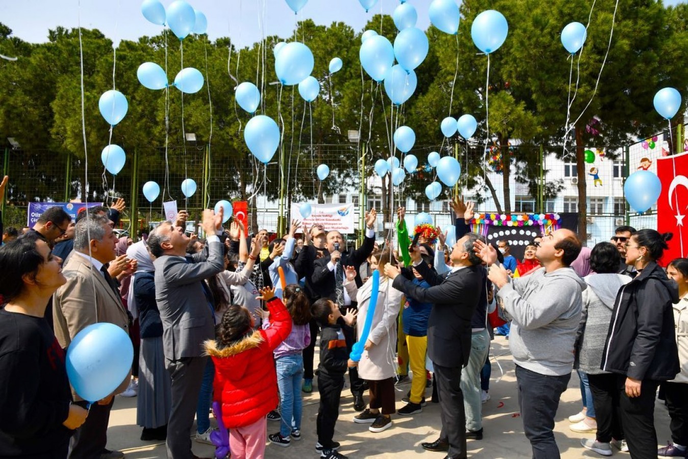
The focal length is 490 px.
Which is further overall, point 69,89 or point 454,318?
point 69,89

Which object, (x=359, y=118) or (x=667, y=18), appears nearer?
(x=667, y=18)

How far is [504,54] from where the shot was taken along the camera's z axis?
520 inches

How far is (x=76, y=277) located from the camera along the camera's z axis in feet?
9.95

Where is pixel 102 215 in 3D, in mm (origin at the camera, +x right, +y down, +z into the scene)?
(-1614, -94, 3307)

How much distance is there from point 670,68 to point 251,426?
41.2 feet

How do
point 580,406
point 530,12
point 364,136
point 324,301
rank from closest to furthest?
point 324,301 < point 580,406 < point 530,12 < point 364,136

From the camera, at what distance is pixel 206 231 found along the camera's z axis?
3609 millimetres

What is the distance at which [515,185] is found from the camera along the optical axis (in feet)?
44.0

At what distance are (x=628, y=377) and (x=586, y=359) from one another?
78 cm

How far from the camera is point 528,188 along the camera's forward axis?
13.3 meters

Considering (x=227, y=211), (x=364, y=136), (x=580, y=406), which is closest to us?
(x=580, y=406)

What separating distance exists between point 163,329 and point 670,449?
3989 mm

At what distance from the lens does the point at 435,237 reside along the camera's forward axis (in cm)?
725

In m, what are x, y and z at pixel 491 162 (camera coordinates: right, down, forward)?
(3.90, -1.76, 13.04)

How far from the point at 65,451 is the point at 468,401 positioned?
3139 millimetres

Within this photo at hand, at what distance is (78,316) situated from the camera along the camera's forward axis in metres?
3.01

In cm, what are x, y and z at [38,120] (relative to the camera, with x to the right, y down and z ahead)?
(-953, -341, 1542)

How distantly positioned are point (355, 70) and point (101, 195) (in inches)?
351

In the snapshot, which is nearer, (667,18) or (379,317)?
(379,317)

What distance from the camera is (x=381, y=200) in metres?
15.5

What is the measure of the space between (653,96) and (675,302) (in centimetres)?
1089

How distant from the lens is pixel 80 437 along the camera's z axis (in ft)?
9.79
